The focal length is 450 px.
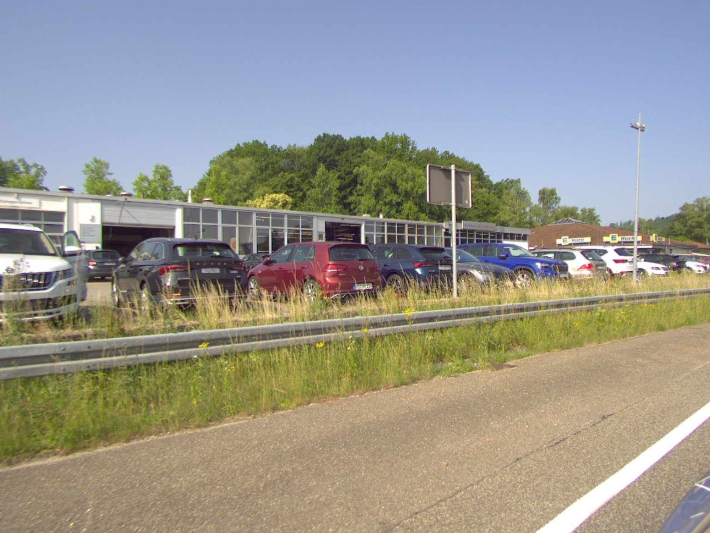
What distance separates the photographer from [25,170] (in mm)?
64769

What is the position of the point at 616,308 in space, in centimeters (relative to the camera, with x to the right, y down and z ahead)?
(619, 94, 1095)

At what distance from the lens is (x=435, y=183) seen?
10.3 meters

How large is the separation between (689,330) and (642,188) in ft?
23.4

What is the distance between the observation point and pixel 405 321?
282 inches

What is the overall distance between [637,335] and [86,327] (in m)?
10.9

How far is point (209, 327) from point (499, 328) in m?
5.48

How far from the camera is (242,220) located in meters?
32.8

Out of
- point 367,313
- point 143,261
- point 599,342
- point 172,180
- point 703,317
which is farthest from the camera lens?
point 172,180

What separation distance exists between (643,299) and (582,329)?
2.87 meters

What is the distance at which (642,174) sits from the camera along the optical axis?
16438 millimetres

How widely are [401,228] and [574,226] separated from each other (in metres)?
41.6

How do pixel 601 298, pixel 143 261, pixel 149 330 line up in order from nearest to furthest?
pixel 149 330
pixel 143 261
pixel 601 298

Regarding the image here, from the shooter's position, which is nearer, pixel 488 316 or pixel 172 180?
pixel 488 316

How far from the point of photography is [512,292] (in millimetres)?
9636

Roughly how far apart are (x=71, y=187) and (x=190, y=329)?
26985mm

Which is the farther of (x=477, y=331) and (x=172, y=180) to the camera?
(x=172, y=180)

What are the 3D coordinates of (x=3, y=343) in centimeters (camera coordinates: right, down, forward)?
(-365, 77, 465)

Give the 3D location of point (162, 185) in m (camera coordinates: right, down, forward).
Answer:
(-32.09, -12.94, 74.83)

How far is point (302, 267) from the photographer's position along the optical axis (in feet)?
32.9

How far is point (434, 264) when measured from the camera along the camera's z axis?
11660 mm

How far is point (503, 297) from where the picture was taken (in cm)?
907

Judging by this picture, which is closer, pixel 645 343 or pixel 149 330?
pixel 149 330
